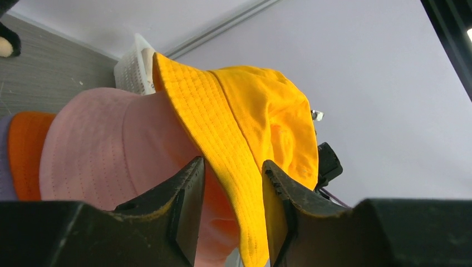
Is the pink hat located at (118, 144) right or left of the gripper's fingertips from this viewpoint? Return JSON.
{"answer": "left"}

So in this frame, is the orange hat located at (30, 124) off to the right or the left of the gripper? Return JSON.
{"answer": "left"}

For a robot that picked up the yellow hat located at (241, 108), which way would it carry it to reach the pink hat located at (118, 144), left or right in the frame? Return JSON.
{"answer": "left"}

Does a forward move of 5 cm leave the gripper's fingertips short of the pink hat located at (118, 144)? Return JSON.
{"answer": false}

